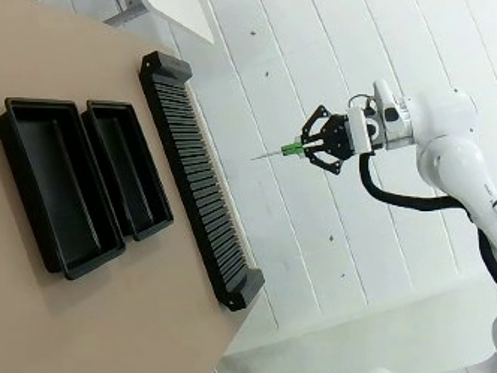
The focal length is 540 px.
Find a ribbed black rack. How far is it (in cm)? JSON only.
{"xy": [235, 282], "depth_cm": 97.0}
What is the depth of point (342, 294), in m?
2.08
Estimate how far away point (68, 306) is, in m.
0.54
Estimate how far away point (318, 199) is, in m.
2.05
